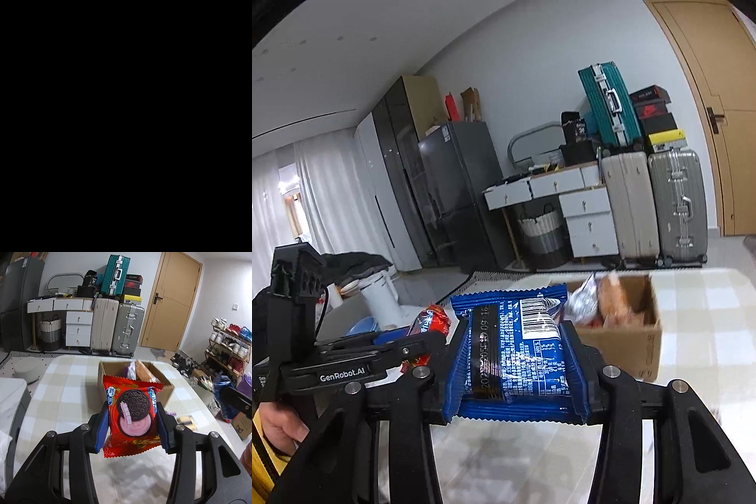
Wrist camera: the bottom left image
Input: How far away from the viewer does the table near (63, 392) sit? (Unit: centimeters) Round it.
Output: About 37 centimeters
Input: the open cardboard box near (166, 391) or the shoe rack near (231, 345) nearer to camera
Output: The open cardboard box
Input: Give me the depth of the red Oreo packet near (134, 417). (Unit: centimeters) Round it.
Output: About 10 centimeters
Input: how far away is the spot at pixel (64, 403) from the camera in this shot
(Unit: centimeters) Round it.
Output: About 33 centimeters
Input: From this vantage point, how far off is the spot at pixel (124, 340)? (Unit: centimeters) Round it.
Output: About 158 centimeters
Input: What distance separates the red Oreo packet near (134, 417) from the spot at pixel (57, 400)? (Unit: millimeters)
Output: About 326 millimeters
